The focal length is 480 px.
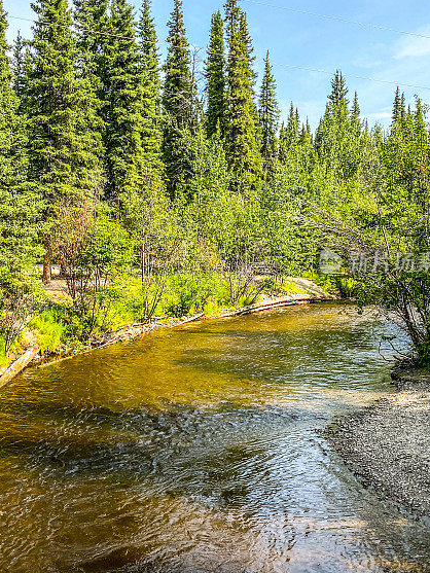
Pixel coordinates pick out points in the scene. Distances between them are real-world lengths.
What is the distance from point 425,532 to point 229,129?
127 ft

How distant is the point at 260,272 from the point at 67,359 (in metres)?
14.7

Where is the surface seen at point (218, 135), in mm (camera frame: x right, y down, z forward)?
(268, -12250, 38347)

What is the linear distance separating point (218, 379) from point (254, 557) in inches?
302

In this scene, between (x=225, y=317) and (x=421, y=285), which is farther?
(x=225, y=317)

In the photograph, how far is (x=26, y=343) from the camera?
15.3 meters

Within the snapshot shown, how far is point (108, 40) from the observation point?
95.0 ft

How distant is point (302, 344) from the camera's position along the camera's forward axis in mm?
18233

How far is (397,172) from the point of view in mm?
14040

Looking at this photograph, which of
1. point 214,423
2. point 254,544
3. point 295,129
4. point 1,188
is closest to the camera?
point 254,544

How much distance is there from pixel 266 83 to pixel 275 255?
33.0 metres

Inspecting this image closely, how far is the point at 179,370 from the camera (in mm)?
14728

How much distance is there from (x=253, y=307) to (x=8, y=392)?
16030 millimetres

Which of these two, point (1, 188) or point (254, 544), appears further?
point (1, 188)

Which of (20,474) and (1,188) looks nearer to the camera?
(20,474)

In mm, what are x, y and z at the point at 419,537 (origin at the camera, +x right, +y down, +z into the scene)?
(2633, 3240, 6574)

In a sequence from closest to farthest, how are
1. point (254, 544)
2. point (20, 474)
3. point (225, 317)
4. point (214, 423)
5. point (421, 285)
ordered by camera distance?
1. point (254, 544)
2. point (20, 474)
3. point (214, 423)
4. point (421, 285)
5. point (225, 317)

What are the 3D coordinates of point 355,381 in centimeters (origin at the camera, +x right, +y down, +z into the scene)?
(382, 257, 1356)

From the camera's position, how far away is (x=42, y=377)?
45.6ft

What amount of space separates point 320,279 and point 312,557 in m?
28.9

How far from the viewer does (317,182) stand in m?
35.0

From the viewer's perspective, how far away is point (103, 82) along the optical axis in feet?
97.1

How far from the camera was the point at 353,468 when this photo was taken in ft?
28.1
